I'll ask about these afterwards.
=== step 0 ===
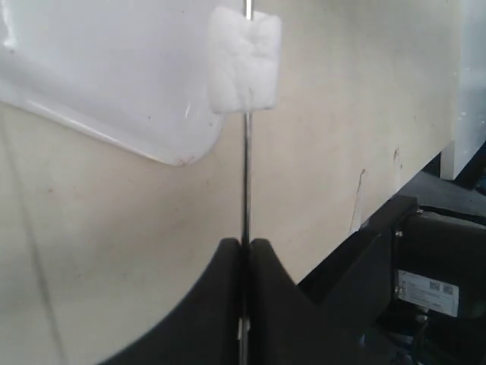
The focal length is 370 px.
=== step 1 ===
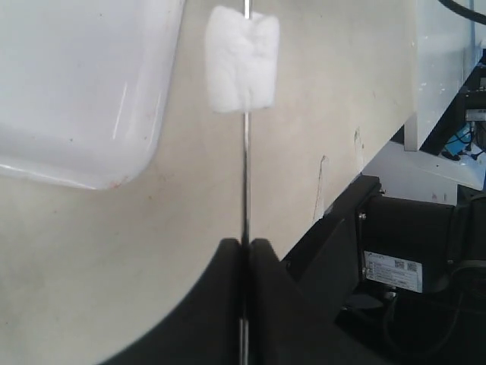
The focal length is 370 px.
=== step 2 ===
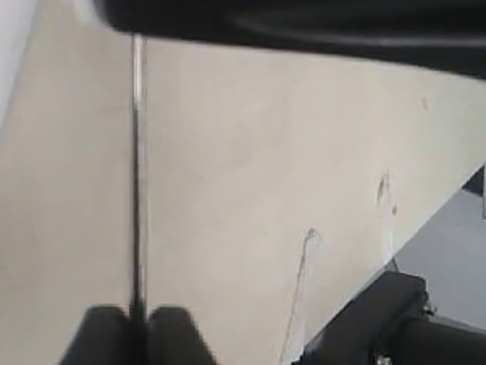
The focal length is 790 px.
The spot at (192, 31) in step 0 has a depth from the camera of 20.1 centimeters.
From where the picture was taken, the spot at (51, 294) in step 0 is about 15.3 centimeters away.
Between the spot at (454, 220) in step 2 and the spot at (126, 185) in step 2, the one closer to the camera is the spot at (126, 185) in step 2.
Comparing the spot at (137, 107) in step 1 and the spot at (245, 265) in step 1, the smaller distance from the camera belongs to the spot at (245, 265) in step 1.
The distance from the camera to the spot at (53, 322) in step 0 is 15.5 centimeters.
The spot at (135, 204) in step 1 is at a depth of 19.7 centimeters.
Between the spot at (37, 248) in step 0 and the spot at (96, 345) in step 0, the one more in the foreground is the spot at (37, 248) in step 0.
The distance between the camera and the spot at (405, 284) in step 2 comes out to 48.3 centimeters.
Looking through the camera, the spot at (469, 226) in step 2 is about 154.2 centimeters away.
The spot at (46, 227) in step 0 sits 15.0 centimeters from the camera.
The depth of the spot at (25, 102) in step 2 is 22.2 centimeters.
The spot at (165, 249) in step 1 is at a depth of 21.5 centimeters.
